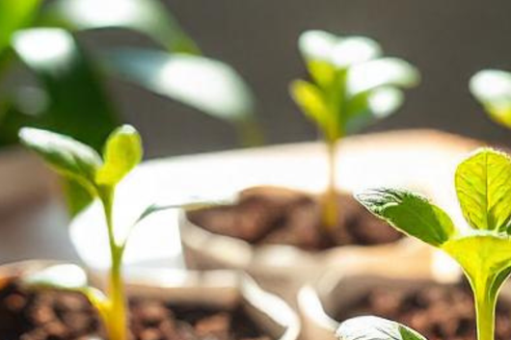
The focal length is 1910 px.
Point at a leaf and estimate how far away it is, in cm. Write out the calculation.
Location: (186, 80)
Endpoints: (104, 53), (252, 103)
Apparent span = sqrt((252 - 104)^2 + (103 - 53)^2) = 156 px
Real span ≈ 4.8 cm
Distance from the camera = focal length * real span / apparent span = 1910 * 4.8 / 156 = 58.8 cm
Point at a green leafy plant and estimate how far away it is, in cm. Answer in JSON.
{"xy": [486, 277], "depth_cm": 29.0}
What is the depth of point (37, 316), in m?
0.380
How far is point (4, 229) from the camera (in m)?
0.549
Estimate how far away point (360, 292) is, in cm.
43.0
